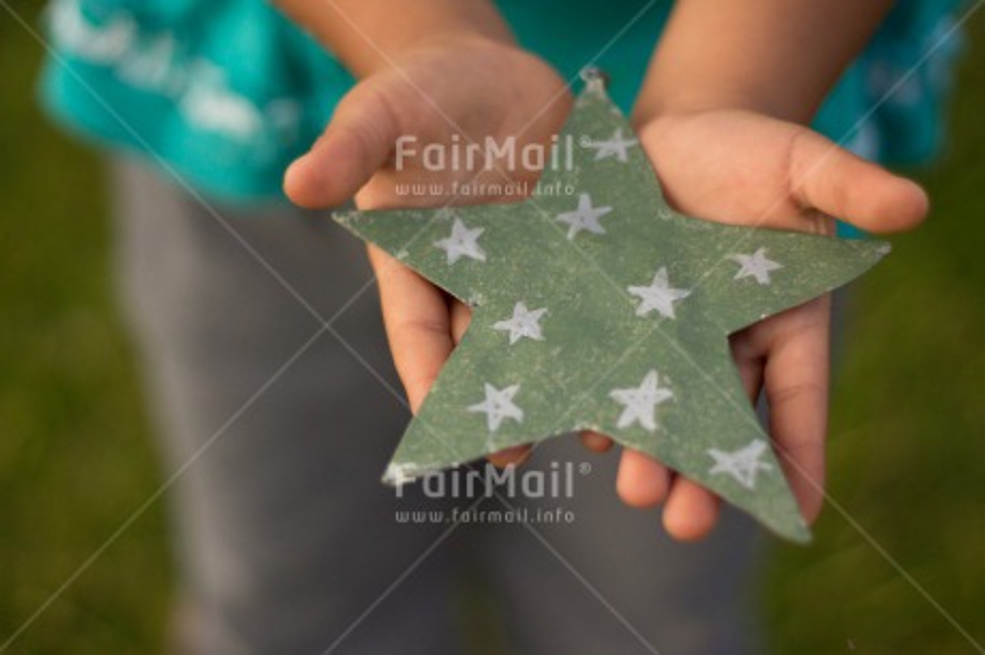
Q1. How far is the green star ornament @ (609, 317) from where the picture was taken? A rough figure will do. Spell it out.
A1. fifty centimetres

